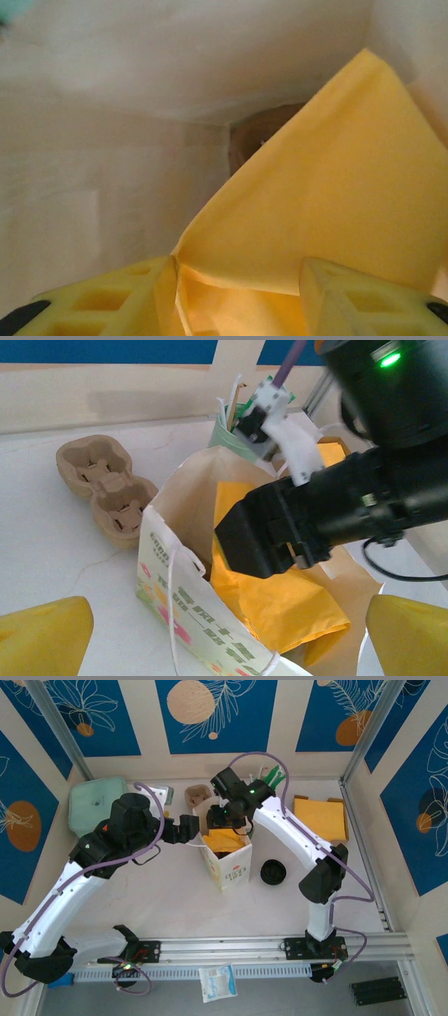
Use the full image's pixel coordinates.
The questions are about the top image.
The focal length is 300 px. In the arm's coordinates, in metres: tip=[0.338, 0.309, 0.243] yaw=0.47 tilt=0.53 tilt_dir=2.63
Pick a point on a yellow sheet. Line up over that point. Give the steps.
Yellow sheet: at (349, 180)
Going straight down, the gripper lands at: (238, 270)
Gap right in the picture: about 0.033 m
Gap up in the picture: about 0.029 m
Picture right, in the arm's axes = (cos(yaw), sin(yaw)) = (cos(0.47), sin(0.47)) = (0.892, 0.453)
Picture up, in the arm's axes = (-sin(yaw), cos(yaw)) = (-0.453, 0.892)
Move = gap right * picture right + gap up * picture up = 0.033 * (0.892, 0.453) + 0.029 * (-0.453, 0.892) = (0.016, 0.041) m
Goal = tip + move = (0.338, 0.309) + (0.016, 0.041) = (0.354, 0.350) m
Length of the move = sqrt(0.016^2 + 0.041^2) = 0.044 m
Already lined up (within 0.02 m)? 0.044 >= 0.02, so no
